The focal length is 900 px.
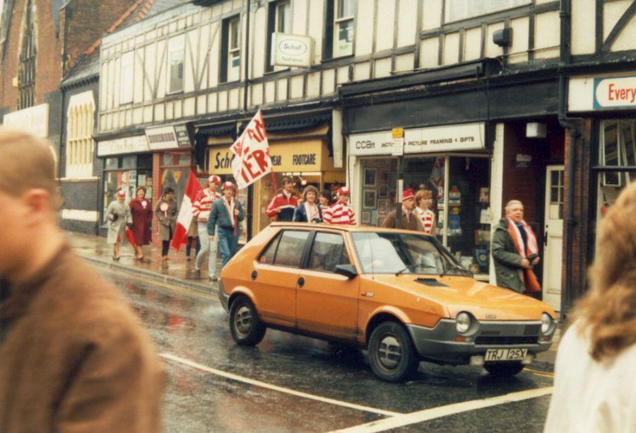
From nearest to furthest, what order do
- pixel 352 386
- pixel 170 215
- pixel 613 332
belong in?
pixel 613 332 → pixel 352 386 → pixel 170 215

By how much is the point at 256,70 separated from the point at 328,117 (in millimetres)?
4015

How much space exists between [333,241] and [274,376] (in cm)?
178

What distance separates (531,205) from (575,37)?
3.01 m

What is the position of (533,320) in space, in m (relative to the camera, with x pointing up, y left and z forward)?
(-1.03, -2.15, 8.92)

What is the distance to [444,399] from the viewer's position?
8.17 metres

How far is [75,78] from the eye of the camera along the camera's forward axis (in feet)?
121

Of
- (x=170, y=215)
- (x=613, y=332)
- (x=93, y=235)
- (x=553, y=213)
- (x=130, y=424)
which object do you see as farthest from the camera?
(x=93, y=235)

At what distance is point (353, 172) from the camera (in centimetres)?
1911

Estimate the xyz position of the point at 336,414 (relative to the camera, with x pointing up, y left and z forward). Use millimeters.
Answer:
(-1635, -149, 7430)

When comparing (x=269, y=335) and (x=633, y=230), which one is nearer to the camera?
(x=633, y=230)

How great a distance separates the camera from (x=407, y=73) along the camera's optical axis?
17.2m

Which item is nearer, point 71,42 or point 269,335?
point 269,335

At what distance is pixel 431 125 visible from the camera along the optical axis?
54.2ft

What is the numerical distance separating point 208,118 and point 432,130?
32.7 feet

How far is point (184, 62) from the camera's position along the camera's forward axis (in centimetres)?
2689

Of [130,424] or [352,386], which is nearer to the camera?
[130,424]

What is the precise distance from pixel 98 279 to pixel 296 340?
9696 millimetres

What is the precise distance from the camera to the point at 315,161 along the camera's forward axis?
20.3 metres

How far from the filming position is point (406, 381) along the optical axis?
8789 mm

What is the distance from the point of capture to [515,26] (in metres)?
14.9

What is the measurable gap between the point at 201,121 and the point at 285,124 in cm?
506

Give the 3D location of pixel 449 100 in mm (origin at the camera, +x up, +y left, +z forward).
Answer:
(2095, -2362, 16172)
